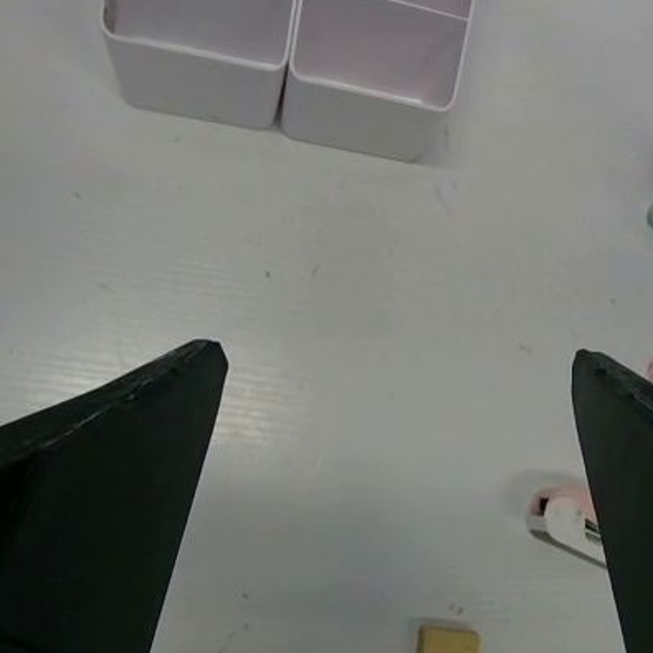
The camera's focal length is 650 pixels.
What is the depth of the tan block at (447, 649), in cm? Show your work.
True size: about 3.5 cm
Opposite edges: (417, 648), (478, 652)
Apparent size = sqrt((478 - 417)^2 + (652 - 648)^2) = 61 px
Distance = focal length * true size / apparent size = 650 * 3.5 / 61 = 37.3 cm
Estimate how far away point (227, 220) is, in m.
0.386
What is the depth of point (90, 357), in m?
0.347
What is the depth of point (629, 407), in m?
0.109
